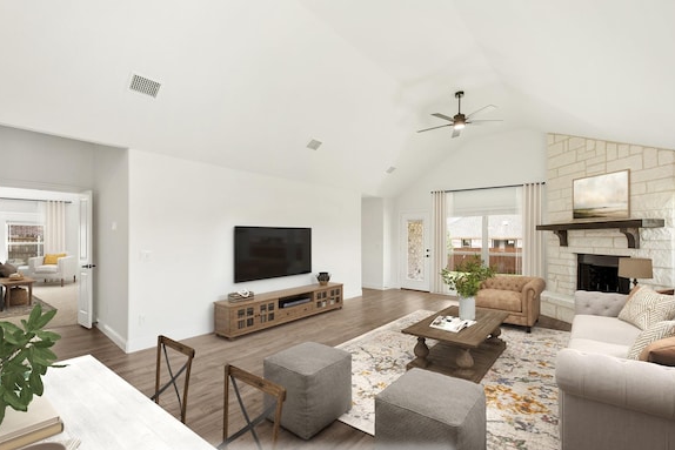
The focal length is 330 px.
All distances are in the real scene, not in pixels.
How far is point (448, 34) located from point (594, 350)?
3.20 meters

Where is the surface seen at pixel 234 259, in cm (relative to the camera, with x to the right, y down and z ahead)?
(-156, 52, 488)

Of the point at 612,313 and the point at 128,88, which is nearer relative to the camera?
the point at 128,88

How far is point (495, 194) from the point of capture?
23.9ft

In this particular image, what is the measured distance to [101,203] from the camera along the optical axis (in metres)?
4.51

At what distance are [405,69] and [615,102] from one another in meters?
2.30

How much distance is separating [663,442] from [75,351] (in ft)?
17.0

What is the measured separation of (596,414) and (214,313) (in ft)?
13.7

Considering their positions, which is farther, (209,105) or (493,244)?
(493,244)

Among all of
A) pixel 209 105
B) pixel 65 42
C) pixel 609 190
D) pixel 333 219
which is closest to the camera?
pixel 65 42

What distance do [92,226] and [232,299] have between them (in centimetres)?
226

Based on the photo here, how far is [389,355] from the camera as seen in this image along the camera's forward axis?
3.73m

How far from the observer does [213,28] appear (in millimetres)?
2915

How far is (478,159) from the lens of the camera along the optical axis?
24.4 ft

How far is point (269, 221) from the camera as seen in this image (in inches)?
216

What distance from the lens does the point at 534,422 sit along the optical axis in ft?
8.06

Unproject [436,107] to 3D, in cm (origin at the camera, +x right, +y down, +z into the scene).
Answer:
(166, -197, 564)

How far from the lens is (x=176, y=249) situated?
13.9 ft

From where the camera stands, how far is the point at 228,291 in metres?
4.84

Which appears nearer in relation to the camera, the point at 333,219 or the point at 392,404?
the point at 392,404

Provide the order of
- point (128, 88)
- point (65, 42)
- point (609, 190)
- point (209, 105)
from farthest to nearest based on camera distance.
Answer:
point (609, 190) → point (209, 105) → point (128, 88) → point (65, 42)

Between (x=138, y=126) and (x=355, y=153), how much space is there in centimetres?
343

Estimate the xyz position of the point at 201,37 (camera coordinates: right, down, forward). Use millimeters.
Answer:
(-1230, -1693, 2944)
